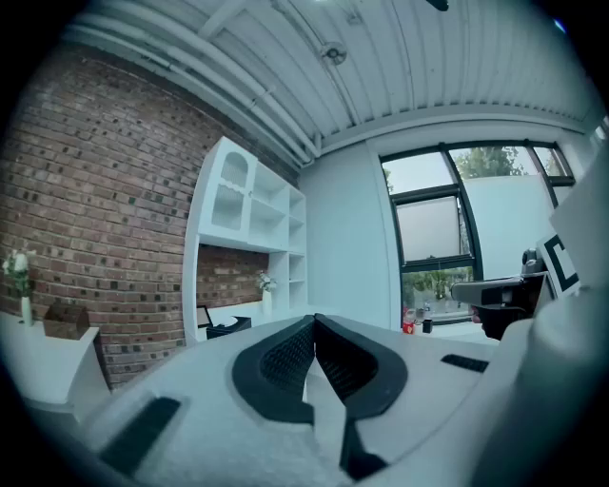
Input: What distance is there between the tissue box at pixel (228, 327) and the point at (393, 228)? Roughly is fine. Write numbers in words.
Output: five feet
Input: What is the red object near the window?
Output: It looks like a red drink can or bottle.
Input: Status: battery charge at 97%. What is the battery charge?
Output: 97%
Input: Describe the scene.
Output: A fisheye view from a gripper shows a room with a brick wall on the left and dark-framed windows on the right. A white shelving unit stands against the brick, and white flowers sit in vases on the surfaces. Pipes run along a pale corrugated ceiling.
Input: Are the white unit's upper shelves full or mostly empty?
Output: Mostly empty
Input: Tell me the distance from the camera to the point at (374, 247). Roughly is fine. Write numbers in words.
Output: four feet
